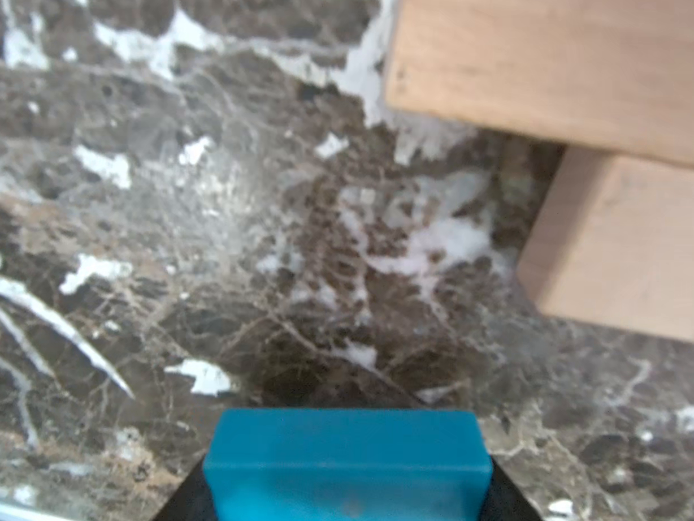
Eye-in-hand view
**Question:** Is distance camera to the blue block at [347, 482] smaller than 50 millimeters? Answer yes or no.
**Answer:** no

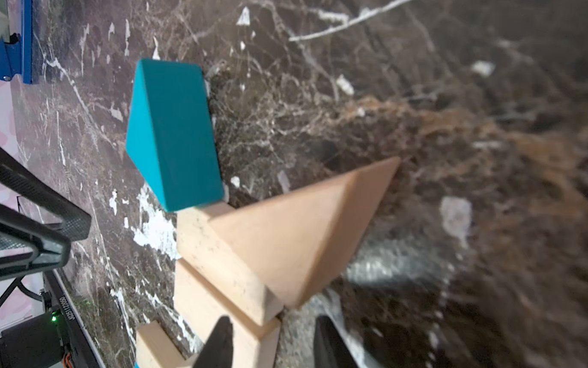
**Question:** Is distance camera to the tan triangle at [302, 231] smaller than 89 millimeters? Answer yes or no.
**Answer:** yes

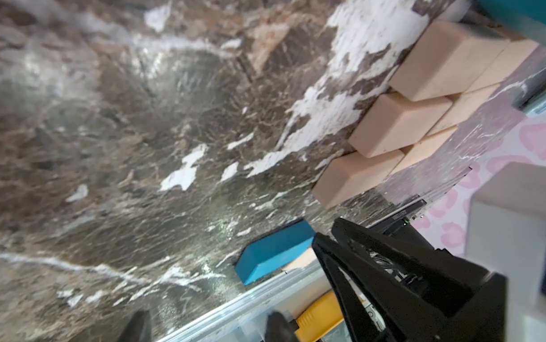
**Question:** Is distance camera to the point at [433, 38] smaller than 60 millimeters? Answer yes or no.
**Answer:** no

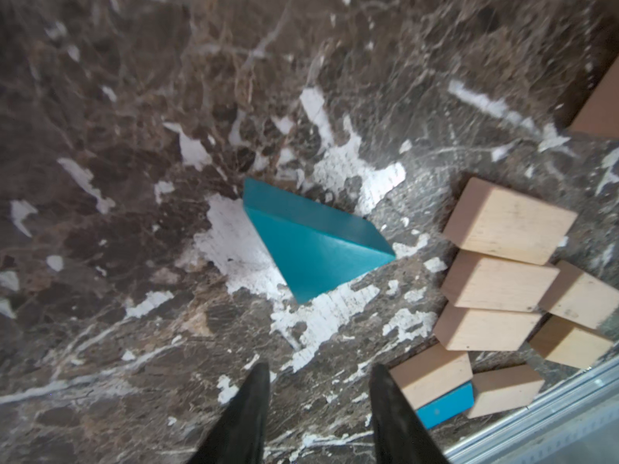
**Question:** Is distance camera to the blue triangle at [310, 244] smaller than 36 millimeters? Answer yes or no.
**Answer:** no

